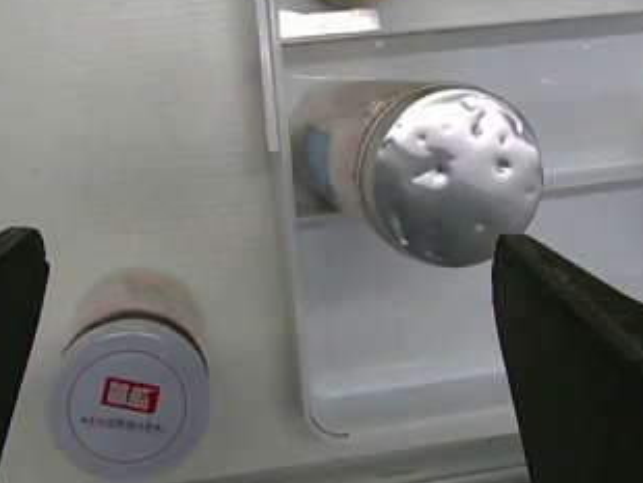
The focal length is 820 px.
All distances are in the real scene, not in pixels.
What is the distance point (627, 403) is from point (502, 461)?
0.382 m

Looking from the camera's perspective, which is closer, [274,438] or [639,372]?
[639,372]

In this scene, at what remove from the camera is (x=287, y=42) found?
37.7 centimetres

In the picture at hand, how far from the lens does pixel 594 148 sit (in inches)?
16.68

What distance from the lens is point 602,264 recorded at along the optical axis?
0.438 m

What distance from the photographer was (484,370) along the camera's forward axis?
436mm

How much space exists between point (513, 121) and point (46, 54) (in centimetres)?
22.8

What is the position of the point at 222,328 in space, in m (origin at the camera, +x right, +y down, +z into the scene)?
(-0.049, 0.043, 0.411)

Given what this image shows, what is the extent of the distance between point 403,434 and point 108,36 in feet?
0.822

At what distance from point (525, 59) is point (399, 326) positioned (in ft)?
0.492

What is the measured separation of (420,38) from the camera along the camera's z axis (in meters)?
0.395

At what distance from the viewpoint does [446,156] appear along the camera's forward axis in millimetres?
250

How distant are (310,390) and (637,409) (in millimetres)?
301

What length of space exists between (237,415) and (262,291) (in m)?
0.065

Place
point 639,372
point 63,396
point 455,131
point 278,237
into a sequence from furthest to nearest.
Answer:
point 278,237
point 63,396
point 455,131
point 639,372

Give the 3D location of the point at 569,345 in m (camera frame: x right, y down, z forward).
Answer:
(0.033, 0.014, 0.111)

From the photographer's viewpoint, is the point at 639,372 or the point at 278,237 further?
the point at 278,237

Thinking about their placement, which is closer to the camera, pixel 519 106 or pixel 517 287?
pixel 517 287

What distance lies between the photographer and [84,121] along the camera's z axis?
380mm

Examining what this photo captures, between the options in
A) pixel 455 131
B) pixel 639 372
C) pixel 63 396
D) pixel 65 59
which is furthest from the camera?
pixel 65 59

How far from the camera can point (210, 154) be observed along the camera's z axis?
39.4cm

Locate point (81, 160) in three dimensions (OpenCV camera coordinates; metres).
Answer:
(-0.114, -0.039, 0.383)

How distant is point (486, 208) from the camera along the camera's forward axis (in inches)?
10.08
